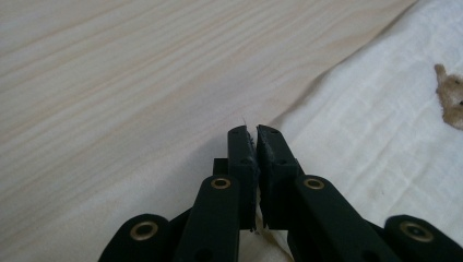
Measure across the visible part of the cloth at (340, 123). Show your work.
Real span: about 8.9 cm
Edges: (282, 123), (443, 123)
Apparent span = 443 - 282 = 161 px
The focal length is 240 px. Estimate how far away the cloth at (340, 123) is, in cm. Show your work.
Depth = focal length * real span / apparent span = 240 * 8.9 / 161 = 13.3 cm
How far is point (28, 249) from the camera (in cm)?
9.9
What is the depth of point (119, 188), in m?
0.11
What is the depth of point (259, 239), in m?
0.09
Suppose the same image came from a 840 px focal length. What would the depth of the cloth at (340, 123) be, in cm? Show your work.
Depth = focal length * real span / apparent span = 840 * 8.9 / 161 = 46.4 cm
